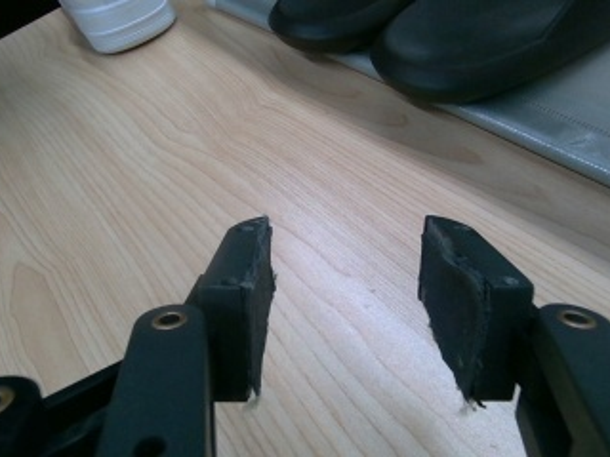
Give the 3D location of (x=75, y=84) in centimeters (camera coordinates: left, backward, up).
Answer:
(19.3, -34.9, 12.1)

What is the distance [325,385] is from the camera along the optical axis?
16.8 centimetres

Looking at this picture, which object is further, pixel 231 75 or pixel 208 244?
pixel 231 75

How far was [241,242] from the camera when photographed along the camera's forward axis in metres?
0.091

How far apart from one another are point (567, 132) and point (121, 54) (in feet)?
1.144

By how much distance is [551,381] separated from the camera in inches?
2.47

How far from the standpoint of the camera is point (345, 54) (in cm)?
27.7

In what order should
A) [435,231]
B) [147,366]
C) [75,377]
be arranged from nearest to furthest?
[147,366] < [435,231] < [75,377]

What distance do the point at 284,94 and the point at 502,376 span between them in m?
0.243

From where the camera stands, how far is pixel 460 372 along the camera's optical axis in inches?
3.27

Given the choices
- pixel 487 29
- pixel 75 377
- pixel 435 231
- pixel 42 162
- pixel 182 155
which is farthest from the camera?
pixel 42 162

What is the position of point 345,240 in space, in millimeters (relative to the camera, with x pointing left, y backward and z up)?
(-20, -205, -6)

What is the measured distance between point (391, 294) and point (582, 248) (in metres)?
0.085

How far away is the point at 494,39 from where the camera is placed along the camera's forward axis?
0.705 ft

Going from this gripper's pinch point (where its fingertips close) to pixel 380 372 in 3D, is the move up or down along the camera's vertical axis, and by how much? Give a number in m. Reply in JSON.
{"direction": "down", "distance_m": 0.050}

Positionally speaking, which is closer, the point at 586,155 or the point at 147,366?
the point at 147,366

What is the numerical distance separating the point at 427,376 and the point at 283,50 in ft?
0.834

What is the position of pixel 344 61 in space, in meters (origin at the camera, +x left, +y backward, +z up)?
(-0.027, -0.280, 0.113)

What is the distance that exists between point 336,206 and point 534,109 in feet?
0.396

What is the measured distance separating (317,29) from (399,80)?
7.2cm

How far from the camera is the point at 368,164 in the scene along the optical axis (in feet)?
0.756

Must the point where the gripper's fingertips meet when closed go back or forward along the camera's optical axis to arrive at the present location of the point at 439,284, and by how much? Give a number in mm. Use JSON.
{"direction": "back", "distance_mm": 22}

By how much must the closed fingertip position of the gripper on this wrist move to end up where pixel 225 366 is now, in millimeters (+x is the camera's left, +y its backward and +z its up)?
(26, 35, -17)

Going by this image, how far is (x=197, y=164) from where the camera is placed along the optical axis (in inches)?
10.23

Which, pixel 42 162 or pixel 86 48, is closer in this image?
pixel 42 162

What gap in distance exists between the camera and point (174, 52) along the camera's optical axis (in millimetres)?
346

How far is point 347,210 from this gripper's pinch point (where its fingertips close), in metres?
0.106
